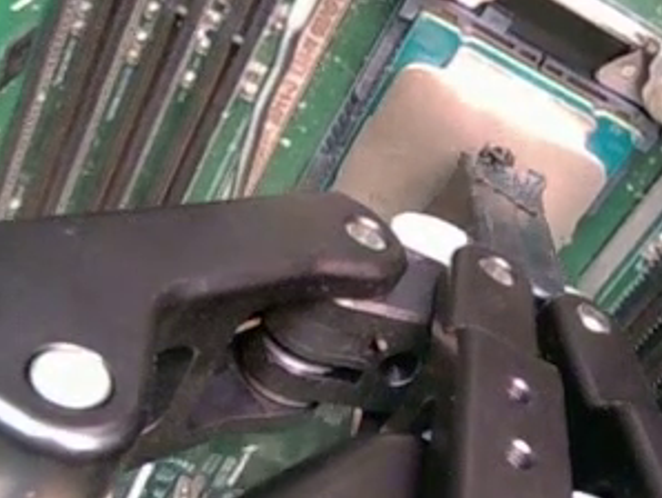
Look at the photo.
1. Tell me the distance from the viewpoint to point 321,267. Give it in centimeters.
About 10.2 cm
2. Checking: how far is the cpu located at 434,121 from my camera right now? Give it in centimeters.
About 15.2 cm
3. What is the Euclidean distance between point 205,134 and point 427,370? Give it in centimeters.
About 7.8 cm
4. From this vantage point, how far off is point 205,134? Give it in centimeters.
About 16.3 cm
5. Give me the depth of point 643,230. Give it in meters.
About 0.166 m
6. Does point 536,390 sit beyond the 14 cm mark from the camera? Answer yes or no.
No
